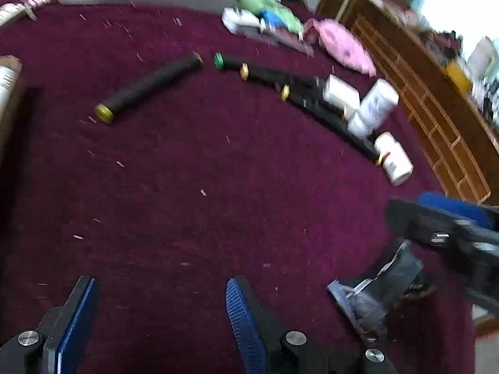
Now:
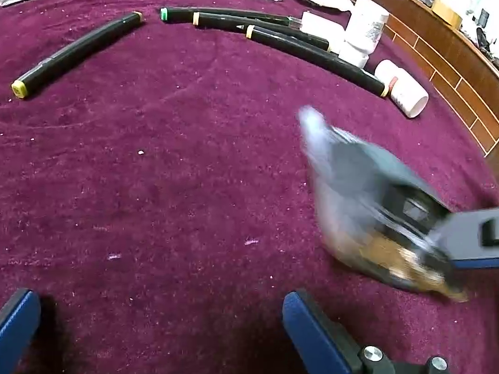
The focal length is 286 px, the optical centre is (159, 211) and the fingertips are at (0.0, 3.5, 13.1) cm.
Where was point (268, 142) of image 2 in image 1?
[287, 197]
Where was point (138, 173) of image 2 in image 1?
[200, 207]
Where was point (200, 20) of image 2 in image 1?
[247, 76]
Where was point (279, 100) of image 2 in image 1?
[299, 161]
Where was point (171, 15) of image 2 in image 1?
[224, 64]
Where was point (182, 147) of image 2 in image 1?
[230, 193]
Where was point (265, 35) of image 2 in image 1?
[296, 101]
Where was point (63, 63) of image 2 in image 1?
[140, 97]
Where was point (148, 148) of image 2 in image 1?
[207, 189]
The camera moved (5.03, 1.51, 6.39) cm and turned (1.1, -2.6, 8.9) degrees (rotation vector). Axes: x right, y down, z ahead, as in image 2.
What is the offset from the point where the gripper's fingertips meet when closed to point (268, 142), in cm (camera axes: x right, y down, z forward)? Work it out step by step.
In image 1: (287, 197)
Lens distortion: small
With the camera's turn undone = (287, 197) rotated by (-1.1, 2.6, -8.9) degrees = (299, 181)
Shift in y = 181 - 142 = 39 px
Pixels from centre = 181 - 211 = -30 px
Depth = (focal length * move down - pixels from centre * move ahead) / shift = (286 * 1.51 - (-30) * 6.39) / 39 = (431.86 - (-191.7)) / 39 = 623.56 / 39 = 16.0 cm
Right of the camera ~ 6.6 cm
Down from the camera ~ -4.2 cm
From the fingertips = (right, down, depth) - fingertips = (6.6, -4.2, 16.0) - (0.0, 3.5, 13.1) = (6.6, -7.7, 2.9) cm
Is that point where the fingertips would close? no
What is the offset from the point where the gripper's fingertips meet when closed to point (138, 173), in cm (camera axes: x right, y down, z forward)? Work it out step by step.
In image 1: (200, 207)
Lens distortion: small
With the camera's turn undone = (200, 207) rotated by (-1.1, 2.6, -8.9) degrees = (213, 205)
Shift in x = 213 - 138 = 75 px
Pixels from centre = 213 - 159 = 54 px
Depth = (focal length * move right - pixels from centre * move ahead) / shift = (286 * 5.03 - 54 * 6.39) / 75 = (1438.58 - 345.06) / 75 = 1093.52 / 75 = 14.6 cm
Right of the camera = (x - centre x) * depth / focal length = (138 - 159) * 14.6 / 286 = -1.1 cm
Down from the camera = (y - centre y) * depth / focal length = (173 - 211) * 14.6 / 286 = -1.9 cm
From the fingertips = (right, down, depth) - fingertips = (-1.1, -1.9, 14.6) - (0.0, 3.5, 13.1) = (-1.1, -5.4, 1.5) cm
Is that point where the fingertips would close? no
